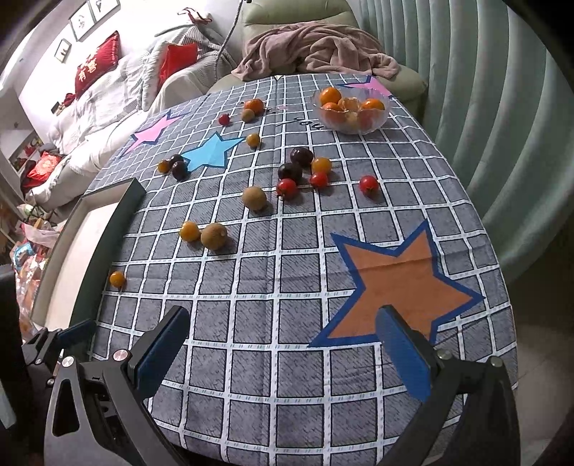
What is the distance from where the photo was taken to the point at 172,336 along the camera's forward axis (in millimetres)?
86

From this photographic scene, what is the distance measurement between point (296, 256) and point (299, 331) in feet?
0.222

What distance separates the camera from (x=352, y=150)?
0.273 metres

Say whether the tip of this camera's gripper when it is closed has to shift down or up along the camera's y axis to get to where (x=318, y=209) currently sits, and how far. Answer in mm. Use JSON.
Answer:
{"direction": "up", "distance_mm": 74}

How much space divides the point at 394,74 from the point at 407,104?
0.479ft

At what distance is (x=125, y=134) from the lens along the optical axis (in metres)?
0.951

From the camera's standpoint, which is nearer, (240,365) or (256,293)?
(240,365)

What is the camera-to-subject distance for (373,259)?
18.6 cm

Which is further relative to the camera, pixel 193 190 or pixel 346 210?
pixel 193 190

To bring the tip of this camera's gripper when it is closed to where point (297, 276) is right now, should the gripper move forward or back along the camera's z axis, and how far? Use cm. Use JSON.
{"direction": "forward", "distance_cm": 6.1}

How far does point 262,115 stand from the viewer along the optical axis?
1.239 feet

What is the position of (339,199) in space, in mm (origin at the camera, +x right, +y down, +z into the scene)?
(62, -50, 229)

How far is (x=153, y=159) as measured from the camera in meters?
0.376

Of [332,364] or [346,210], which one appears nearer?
[332,364]

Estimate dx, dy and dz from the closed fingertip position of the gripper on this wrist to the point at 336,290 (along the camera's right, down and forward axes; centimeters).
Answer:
(4.5, 0.1, 4.9)

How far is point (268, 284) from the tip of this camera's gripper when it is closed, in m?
0.062

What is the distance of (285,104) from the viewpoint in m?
0.391

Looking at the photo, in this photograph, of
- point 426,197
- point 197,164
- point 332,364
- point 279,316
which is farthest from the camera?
point 197,164

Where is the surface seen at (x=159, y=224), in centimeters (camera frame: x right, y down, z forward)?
(-16.3, -2.7, 26.1)

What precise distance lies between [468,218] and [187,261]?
31.6 centimetres

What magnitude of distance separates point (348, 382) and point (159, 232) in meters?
0.265

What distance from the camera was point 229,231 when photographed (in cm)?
23.1

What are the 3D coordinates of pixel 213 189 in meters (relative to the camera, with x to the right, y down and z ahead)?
(-0.088, -0.073, 0.273)

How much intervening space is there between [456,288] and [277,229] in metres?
0.185

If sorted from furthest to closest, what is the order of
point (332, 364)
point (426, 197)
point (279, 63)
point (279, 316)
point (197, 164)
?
point (279, 63), point (197, 164), point (426, 197), point (279, 316), point (332, 364)

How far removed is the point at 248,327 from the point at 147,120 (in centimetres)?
77.0

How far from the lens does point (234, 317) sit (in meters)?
0.179
